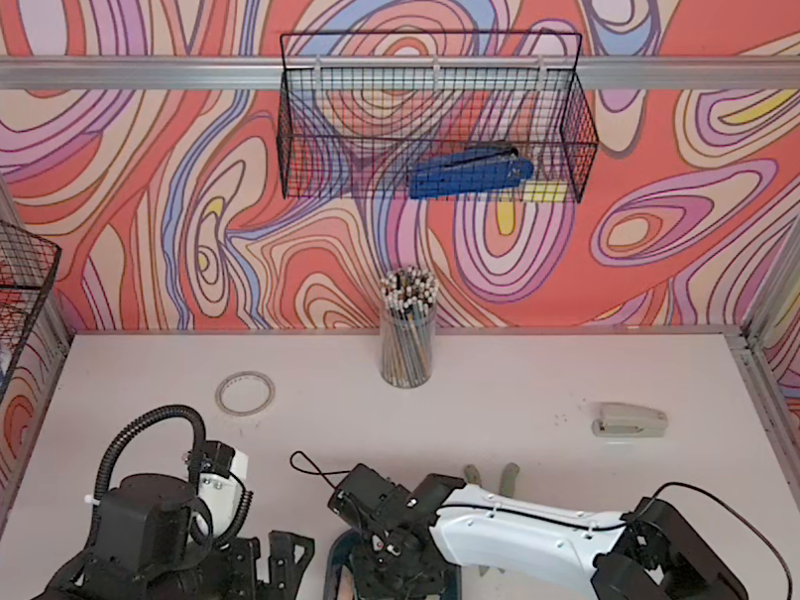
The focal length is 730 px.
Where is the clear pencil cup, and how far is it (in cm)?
(408, 298), 102.3 cm
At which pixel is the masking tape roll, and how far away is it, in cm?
(273, 393), 114.7 cm
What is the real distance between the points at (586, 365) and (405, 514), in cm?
60.5
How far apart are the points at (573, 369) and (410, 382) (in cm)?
27.2
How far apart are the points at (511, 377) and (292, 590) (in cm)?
63.6
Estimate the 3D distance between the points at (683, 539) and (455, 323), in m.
0.755
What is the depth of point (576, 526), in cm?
57.6
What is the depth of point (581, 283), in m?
1.205
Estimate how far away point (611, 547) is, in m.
0.545
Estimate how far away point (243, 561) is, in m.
0.631
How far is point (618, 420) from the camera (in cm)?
108.0
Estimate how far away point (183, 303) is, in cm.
122.0
